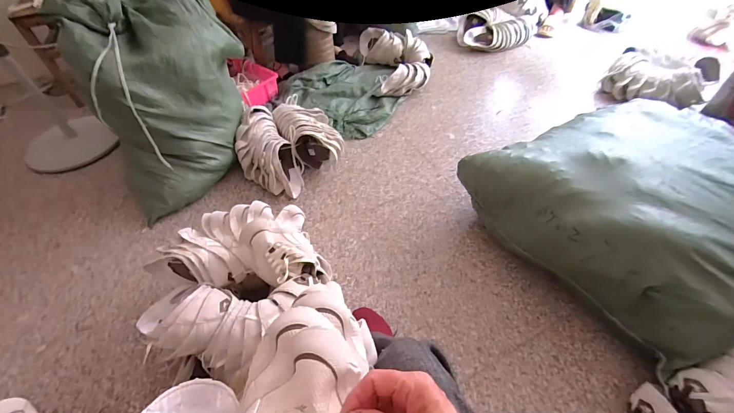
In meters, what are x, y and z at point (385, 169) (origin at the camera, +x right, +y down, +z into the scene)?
(0.073, -0.149, 1.333)

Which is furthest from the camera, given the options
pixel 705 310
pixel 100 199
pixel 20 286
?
pixel 100 199

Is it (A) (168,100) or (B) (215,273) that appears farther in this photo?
(A) (168,100)

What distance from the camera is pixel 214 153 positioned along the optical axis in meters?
1.189

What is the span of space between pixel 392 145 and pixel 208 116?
2.350ft

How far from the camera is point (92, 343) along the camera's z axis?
2.902 ft

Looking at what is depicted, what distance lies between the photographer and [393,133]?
58.31 inches

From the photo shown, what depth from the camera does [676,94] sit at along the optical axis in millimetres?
1541

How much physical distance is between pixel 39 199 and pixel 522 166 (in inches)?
64.80

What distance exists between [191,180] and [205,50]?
1.403ft

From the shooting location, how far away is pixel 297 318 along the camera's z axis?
0.374 metres

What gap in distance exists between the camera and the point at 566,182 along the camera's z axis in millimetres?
872

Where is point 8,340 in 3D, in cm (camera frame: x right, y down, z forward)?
(-95.8, 35.9, 89.1)

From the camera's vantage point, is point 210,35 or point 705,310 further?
point 210,35

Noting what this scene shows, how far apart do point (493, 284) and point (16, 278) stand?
1.437m

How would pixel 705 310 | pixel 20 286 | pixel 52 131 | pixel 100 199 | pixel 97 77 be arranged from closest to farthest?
1. pixel 705 310
2. pixel 97 77
3. pixel 20 286
4. pixel 100 199
5. pixel 52 131

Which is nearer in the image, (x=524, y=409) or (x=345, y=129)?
(x=524, y=409)

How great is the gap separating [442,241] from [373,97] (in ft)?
2.837

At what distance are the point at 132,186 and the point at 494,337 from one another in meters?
1.245

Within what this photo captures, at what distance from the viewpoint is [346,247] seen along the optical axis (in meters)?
1.091

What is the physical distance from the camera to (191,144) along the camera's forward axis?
43.71 inches

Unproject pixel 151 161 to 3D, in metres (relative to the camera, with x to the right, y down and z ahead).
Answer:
(-0.690, -0.145, 1.067)

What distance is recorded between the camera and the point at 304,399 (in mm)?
307
